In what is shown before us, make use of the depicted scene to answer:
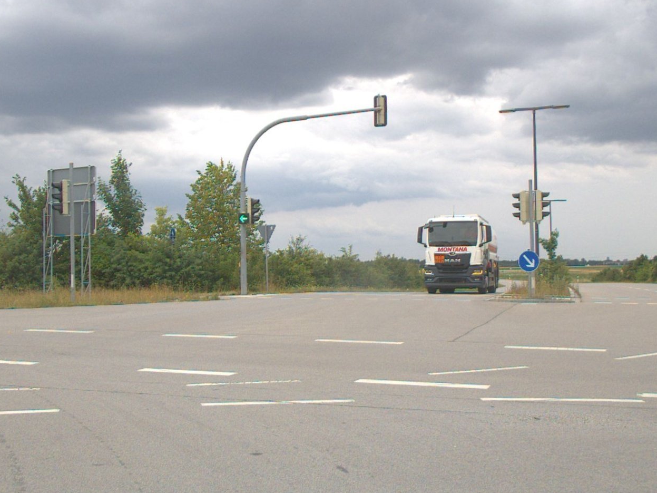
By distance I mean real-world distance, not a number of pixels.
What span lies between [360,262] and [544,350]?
40.1 meters

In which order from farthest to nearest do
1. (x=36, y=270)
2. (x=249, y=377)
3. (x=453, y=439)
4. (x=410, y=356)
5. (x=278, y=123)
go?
(x=36, y=270), (x=278, y=123), (x=410, y=356), (x=249, y=377), (x=453, y=439)

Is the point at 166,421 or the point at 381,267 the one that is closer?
the point at 166,421

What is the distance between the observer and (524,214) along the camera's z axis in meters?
27.8

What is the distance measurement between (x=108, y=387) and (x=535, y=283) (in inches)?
810

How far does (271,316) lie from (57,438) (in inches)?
476

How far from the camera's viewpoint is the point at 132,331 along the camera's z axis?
15.6m

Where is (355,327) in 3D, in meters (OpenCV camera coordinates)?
(0.50, 1.44, 16.06)

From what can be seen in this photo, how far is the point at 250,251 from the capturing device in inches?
1456

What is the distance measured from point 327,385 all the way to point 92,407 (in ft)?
8.40

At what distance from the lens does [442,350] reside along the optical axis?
1240cm

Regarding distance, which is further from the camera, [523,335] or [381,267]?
[381,267]

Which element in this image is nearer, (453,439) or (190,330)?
(453,439)

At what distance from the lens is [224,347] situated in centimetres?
1294

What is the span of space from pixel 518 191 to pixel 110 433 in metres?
22.3

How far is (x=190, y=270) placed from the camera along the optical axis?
109 feet

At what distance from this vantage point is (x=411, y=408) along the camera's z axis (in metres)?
8.05

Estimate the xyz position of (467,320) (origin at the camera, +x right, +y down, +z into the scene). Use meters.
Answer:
(2.82, 1.44, 17.52)

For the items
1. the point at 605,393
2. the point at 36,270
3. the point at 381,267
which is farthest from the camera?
the point at 381,267

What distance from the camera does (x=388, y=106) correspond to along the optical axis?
29.5 metres

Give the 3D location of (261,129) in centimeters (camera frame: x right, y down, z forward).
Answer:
(-239, -398, 3025)

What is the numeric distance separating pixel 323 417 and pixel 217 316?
11.5 m

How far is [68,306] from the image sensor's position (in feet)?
72.6
